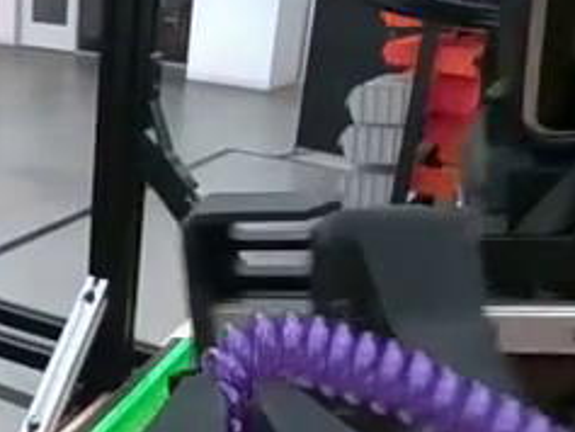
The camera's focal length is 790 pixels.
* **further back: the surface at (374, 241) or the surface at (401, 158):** the surface at (401, 158)
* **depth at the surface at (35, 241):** 305.1 centimetres
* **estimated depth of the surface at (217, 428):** 8.4 centimetres
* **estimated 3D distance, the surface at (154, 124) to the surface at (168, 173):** 3.9 centimetres
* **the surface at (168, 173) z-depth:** 61.2 centimetres
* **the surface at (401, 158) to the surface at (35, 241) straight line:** 148.6 centimetres
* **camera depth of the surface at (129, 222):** 62.3 centimetres
